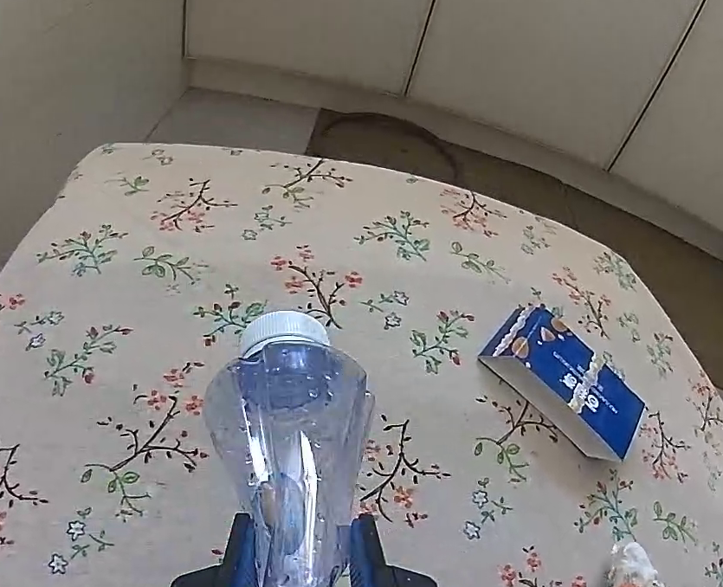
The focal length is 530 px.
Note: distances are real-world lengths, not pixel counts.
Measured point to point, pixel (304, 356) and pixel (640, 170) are 100.7 cm apart.
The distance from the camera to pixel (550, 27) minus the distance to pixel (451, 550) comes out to 52.5 cm.
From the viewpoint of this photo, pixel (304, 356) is 13.7 cm away.
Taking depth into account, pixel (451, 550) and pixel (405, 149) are 81.0 cm apart.
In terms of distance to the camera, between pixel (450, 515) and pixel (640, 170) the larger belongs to pixel (640, 170).
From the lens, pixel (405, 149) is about 95.0 cm away.
